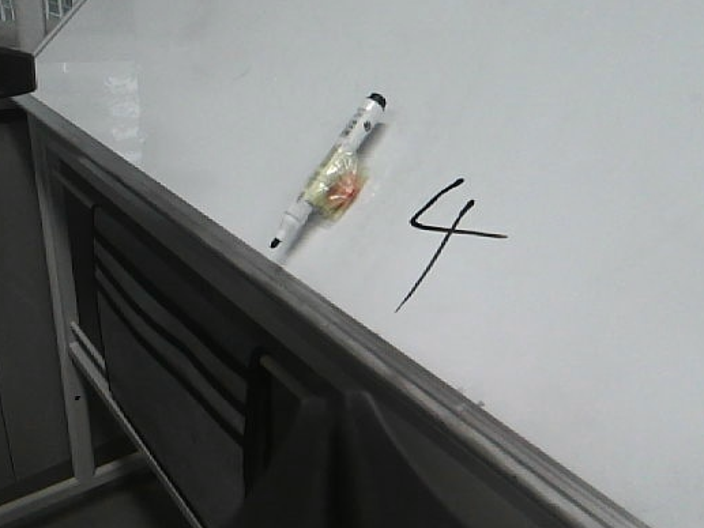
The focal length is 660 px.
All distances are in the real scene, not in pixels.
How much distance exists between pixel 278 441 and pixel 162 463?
34.7 centimetres

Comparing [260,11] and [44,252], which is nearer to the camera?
[260,11]

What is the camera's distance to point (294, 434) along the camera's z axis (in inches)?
3.82

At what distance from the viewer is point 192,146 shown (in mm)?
591

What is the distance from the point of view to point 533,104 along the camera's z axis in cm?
41.8

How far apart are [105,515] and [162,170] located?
3.185 feet

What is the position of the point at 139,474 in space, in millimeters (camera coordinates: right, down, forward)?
(-443, 438, 1385)

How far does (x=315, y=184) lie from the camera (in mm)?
448

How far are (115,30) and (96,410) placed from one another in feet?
2.486

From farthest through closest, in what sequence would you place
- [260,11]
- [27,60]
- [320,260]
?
[260,11] > [320,260] > [27,60]

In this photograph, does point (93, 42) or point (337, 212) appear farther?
point (93, 42)

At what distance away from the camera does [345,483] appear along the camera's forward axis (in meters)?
0.091

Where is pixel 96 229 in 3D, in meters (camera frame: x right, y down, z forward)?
(-0.327, -0.044, 0.848)

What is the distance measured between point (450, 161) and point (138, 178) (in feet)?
1.020

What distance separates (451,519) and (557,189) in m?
0.328

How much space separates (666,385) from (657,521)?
58 millimetres

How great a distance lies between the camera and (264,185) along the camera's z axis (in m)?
0.513

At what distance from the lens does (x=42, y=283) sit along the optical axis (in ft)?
3.606

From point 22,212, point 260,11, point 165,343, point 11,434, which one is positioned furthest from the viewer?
point 11,434

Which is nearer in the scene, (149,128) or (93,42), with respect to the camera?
(149,128)

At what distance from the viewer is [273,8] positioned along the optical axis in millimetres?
634

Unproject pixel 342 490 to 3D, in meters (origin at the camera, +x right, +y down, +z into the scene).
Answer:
(-0.001, 0.031, 0.092)

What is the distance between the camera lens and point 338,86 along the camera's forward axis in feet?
1.727
